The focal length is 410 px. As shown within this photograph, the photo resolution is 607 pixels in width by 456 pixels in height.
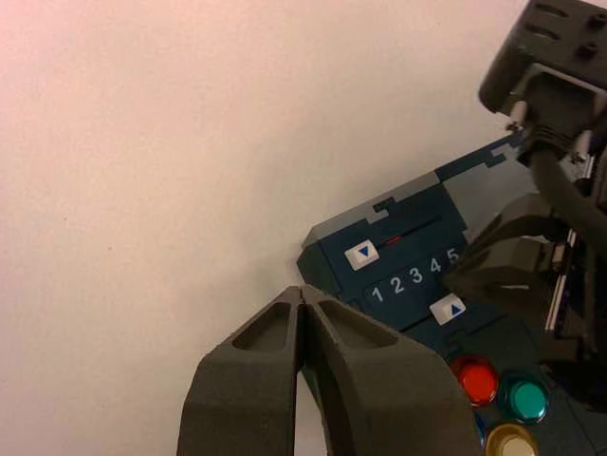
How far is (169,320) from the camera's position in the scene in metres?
0.343

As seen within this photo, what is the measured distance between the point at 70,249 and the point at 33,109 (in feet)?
0.467

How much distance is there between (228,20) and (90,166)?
19.8 cm

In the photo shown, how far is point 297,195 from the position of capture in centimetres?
37.7

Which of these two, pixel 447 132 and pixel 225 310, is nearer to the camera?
pixel 225 310

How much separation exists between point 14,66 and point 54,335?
26.3 cm

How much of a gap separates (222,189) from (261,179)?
37mm

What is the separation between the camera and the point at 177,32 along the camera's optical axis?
39.8 cm

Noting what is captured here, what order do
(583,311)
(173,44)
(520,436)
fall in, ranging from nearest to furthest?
(583,311)
(520,436)
(173,44)

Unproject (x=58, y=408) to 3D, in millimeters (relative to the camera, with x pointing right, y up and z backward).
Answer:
(-201, -148, -319)

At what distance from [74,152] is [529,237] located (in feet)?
1.202

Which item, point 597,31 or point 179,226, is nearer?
point 597,31

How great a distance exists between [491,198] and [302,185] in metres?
0.156

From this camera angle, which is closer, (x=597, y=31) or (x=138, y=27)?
(x=597, y=31)

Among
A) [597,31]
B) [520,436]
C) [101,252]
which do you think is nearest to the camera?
[597,31]

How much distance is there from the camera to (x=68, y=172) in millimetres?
359

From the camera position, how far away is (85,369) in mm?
327

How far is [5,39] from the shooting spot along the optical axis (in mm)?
380

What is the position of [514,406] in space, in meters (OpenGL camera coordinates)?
(0.133, -0.113, -0.268)

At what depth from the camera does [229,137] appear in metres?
0.381

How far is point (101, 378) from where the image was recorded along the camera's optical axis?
0.327 metres

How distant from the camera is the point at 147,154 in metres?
0.370

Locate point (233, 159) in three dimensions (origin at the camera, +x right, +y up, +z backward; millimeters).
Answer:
(-65, 64, -377)
